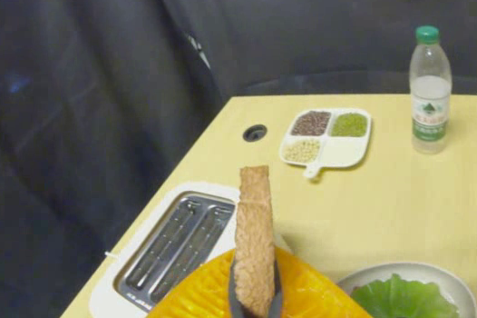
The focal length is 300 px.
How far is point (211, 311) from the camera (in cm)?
8.3
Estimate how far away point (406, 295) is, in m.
0.25
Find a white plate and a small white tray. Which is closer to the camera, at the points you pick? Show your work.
White plate: pixel (418, 272), depth: about 27.1 cm
Small white tray: pixel (342, 149), depth: about 48.6 cm
Compare the depths: 27.1 < 48.6
Closer: white plate
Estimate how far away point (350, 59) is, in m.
0.64
